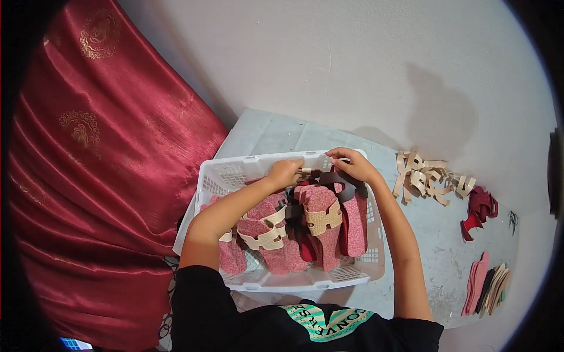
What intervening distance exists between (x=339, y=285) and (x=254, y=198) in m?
0.28

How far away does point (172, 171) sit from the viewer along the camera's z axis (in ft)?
2.01

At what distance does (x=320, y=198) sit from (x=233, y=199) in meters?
0.18

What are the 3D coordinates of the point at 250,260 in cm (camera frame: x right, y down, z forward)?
(-11.2, 27.2, 51.5)

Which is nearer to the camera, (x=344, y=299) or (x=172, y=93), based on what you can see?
(x=344, y=299)

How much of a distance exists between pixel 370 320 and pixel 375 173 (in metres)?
0.29

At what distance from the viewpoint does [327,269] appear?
436 mm

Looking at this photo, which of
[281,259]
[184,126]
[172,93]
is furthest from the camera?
[184,126]

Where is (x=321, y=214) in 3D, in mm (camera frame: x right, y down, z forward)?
(74, 85, 372)

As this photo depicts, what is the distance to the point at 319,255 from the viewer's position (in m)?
0.45

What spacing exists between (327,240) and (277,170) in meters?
0.21

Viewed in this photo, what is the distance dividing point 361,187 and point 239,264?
0.40 metres

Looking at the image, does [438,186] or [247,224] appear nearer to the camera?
[247,224]

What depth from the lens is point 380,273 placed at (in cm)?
33.4

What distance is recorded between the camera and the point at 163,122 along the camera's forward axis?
0.55 m

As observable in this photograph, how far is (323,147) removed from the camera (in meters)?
0.67

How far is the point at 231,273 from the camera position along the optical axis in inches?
18.06

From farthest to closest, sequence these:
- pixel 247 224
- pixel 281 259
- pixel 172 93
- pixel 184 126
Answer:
pixel 184 126, pixel 172 93, pixel 281 259, pixel 247 224

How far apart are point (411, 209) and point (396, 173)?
0.501 feet

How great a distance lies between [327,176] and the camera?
43.2 cm

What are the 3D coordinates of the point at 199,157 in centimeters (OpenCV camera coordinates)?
(-37.4, -6.9, 71.5)

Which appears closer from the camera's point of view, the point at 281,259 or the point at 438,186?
the point at 281,259

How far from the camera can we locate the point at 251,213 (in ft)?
1.42
